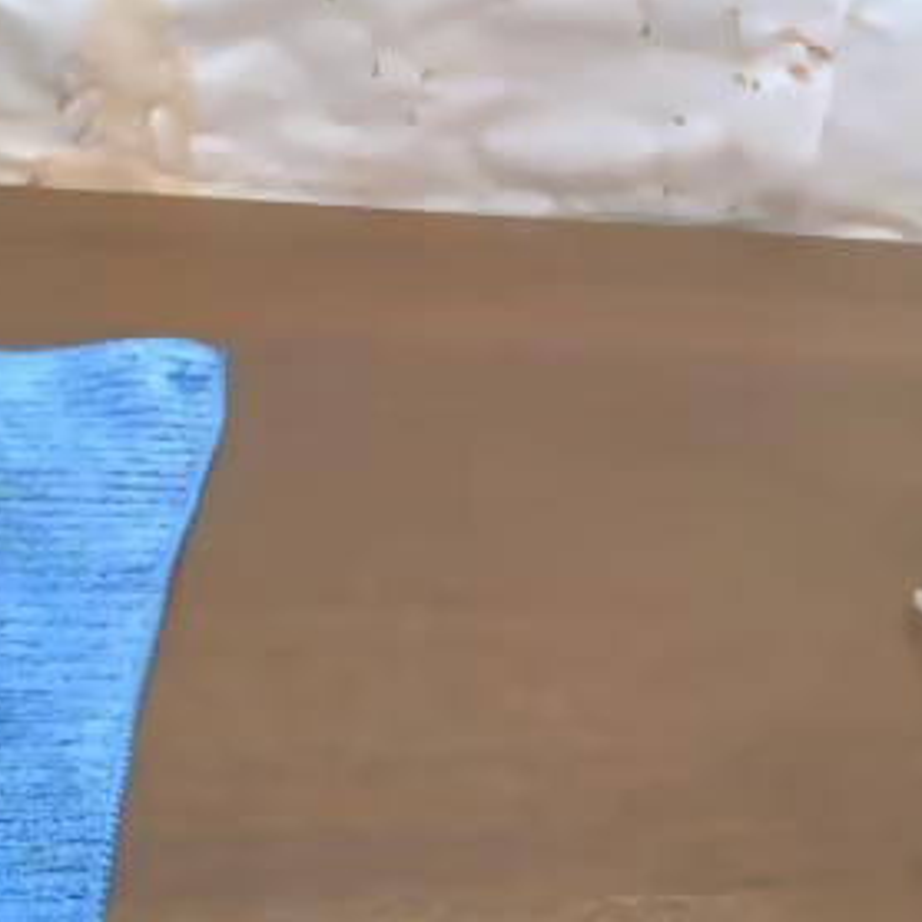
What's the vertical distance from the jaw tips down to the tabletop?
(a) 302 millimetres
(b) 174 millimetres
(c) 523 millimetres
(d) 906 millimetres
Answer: b
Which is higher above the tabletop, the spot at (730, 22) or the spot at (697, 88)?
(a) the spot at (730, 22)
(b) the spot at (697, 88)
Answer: a
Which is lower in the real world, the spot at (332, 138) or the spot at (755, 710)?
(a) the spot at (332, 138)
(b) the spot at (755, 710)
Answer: b
